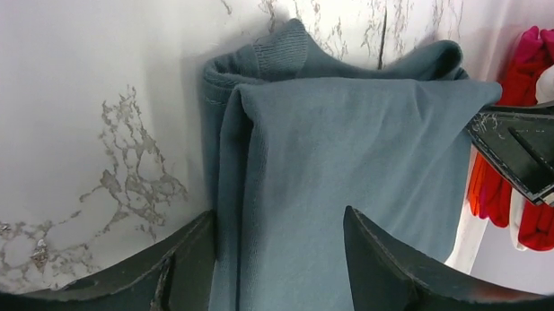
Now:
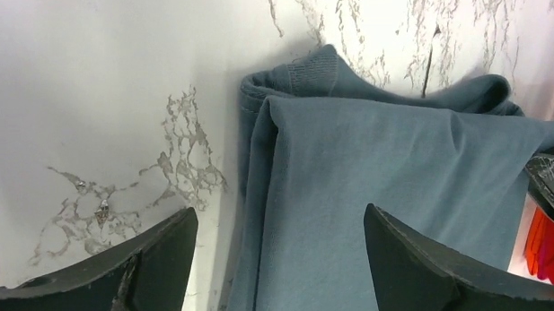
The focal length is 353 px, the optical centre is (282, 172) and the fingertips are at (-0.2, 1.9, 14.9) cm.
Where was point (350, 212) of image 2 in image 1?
[325, 196]
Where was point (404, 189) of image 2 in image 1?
[375, 166]
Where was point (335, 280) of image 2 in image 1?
[313, 265]
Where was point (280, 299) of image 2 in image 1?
[264, 297]
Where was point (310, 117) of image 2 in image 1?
[284, 104]
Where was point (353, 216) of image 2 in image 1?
[328, 199]
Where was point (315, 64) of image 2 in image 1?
[283, 43]
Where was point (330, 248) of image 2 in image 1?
[308, 235]
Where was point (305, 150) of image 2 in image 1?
[281, 140]
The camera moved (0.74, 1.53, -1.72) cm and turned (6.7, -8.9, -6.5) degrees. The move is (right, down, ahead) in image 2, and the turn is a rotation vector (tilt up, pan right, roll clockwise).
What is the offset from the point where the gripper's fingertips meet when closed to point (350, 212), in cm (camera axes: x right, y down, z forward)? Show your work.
In image 1: (325, 196)
Lens distortion: small
Corrected for the turn = (325, 196) rotated by (-6.7, 8.9, 6.5) degrees = (378, 248)
Shift in y = 248 - 212 = 36 px
Pixels from centre = 248 - 172 = 76 px
Depth = (focal length · move down - pixels from centre · move ahead) / shift = (353 · 1.53 - 76 · (-1.72)) / 36 = (540.09 - (-130.72)) / 36 = 670.81 / 36 = 18.6 cm
Right of the camera = (x - centre x) · depth / focal length = (350 - 282) · 18.6 / 353 = 3.6 cm
Down from the camera = (y - centre y) · depth / focal length = (212 - 172) · 18.6 / 353 = 2.1 cm
Offset = (right, down, depth) - fingertips = (3.6, 2.1, 18.6) - (-0.2, 1.9, 14.9) = (3.8, 0.2, 3.7) cm
Between the fingers? no
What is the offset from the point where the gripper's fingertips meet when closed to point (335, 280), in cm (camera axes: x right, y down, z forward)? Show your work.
In image 1: (313, 265)
Lens distortion: small
Corrected for the turn = (313, 265) rotated by (-6.7, 8.9, 6.5) degrees = (358, 320)
Shift in y = 320 - 280 = 40 px
Pixels from centre = 320 - 172 = 148 px
Depth = (focal length · move down - pixels from centre · move ahead) / shift = (353 · 1.53 - 148 · (-1.72)) / 40 = (540.09 - (-254.56)) / 40 = 794.65 / 40 = 19.9 cm
Right of the camera = (x - centre x) · depth / focal length = (335 - 282) · 19.9 / 353 = 3.0 cm
Down from the camera = (y - centre y) · depth / focal length = (280 - 172) · 19.9 / 353 = 6.1 cm
Offset = (right, down, depth) - fingertips = (3.0, 6.1, 19.9) - (-0.2, 1.9, 14.9) = (3.2, 4.2, 5.0) cm
Between the fingers? no
